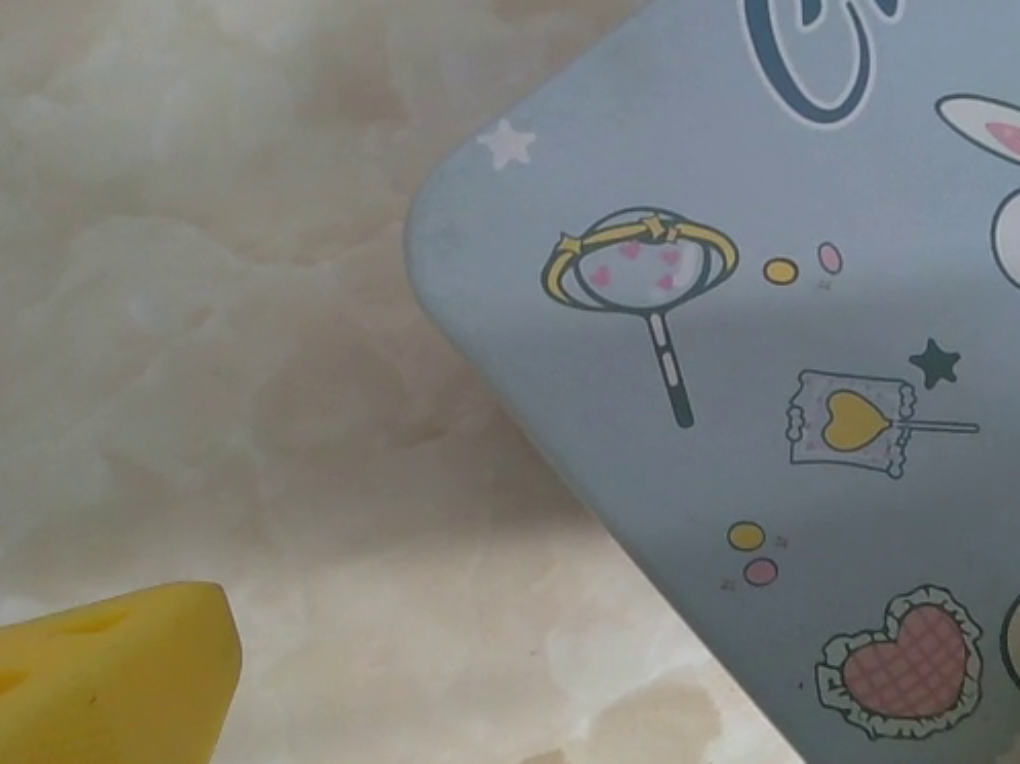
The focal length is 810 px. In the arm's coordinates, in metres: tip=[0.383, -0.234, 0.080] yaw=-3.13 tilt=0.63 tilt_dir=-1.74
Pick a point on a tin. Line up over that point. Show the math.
Tin: pixel (873, 247)
Going straight down, the gripper lands at: (593, 563)
Error right in the image ≈ 0.027 m
Error up in the image ≈ 0.045 m
Image right, in the arm's axes = (cos(yaw), sin(yaw)) = (cos(-3.13), sin(-3.13)) = (-1.000, -0.012)
Image up, in the arm's axes = (-sin(yaw), cos(yaw)) = (0.012, -1.000)
Move = error right × image right + error up × image up = 0.027 × (-1.000, -0.012) + 0.045 × (0.012, -1.000) = (-0.026, -0.045) m
Goal = tip + move = (0.383, -0.234) + (-0.026, -0.045) = (0.357, -0.279) m
Length of the move = √((-0.026)² + (-0.045)²) = 0.052 m
Already lined up (within 0.02 m)? 0.052 ≥ 0.02, so no
